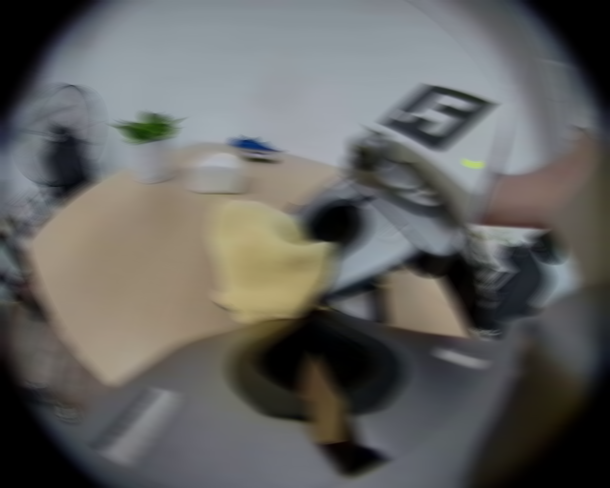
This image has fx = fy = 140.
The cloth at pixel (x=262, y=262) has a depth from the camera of 0.083 m.
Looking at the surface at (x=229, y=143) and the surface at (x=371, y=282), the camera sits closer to the surface at (x=371, y=282).
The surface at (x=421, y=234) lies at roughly 0.082 m from the camera.
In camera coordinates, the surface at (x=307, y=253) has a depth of 0.094 m.
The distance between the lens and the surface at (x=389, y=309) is 0.148 m.
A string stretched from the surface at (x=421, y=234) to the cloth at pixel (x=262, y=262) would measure 0.105 m.
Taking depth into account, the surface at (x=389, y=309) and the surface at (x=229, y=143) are 1.066 m apart.
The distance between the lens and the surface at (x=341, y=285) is 0.097 m.
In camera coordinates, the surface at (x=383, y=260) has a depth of 0.091 m.
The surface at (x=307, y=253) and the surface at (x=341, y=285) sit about 0.034 m from each other.
